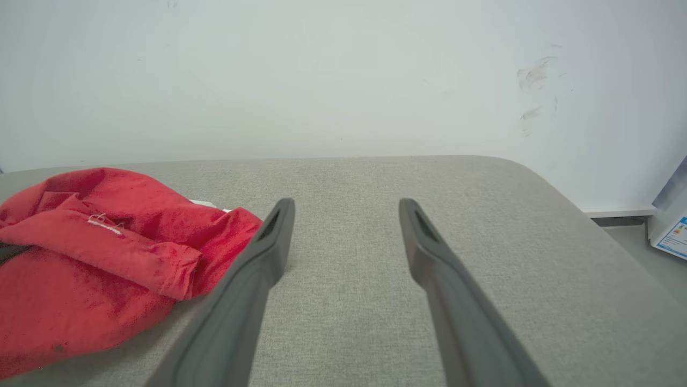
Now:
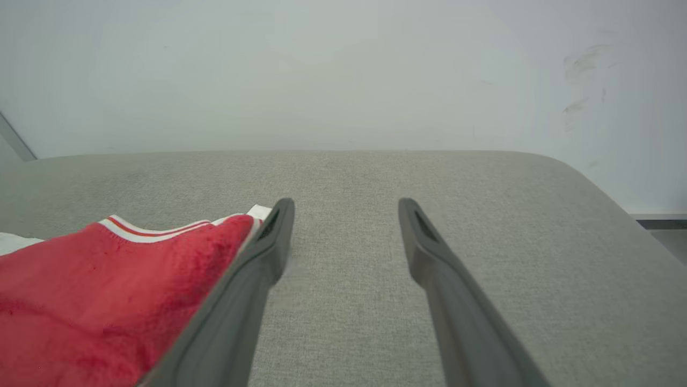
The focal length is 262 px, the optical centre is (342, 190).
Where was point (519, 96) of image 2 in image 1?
[479, 105]
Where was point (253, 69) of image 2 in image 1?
[226, 81]
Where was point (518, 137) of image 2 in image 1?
[482, 143]
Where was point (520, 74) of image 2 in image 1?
[479, 85]
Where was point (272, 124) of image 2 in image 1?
[247, 135]
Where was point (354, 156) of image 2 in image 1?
[326, 163]
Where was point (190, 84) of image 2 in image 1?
[163, 96]
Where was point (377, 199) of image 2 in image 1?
[345, 201]
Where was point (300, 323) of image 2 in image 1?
[268, 317]
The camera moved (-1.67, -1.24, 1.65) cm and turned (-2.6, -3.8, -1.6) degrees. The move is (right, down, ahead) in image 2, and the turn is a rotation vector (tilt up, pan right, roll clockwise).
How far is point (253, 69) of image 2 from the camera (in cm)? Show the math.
Same point in image 1: (226, 81)
Lens distortion: small
Without the rotation = (226, 81) rotated by (2.6, 3.8, 1.6) degrees = (247, 67)
Parallax in x = 247 - 253 = -6 px, too small to triangulate
Estimated depth: about 53.5 cm
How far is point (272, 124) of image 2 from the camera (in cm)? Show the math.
Same point in image 1: (247, 135)
Lens distortion: small
Without the rotation = (247, 135) rotated by (2.6, 3.8, 1.6) degrees = (267, 121)
Parallax in x = 267 - 272 = -5 px, too small to triangulate
Estimated depth: about 60.3 cm
